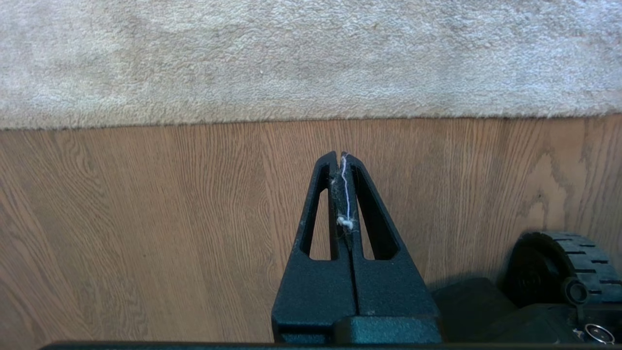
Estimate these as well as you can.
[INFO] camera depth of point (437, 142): 44 cm.
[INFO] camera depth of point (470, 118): 43 cm.
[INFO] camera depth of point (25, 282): 60 cm.
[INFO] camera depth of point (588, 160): 45 cm.
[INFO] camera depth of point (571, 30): 36 cm.
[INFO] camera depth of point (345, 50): 39 cm.
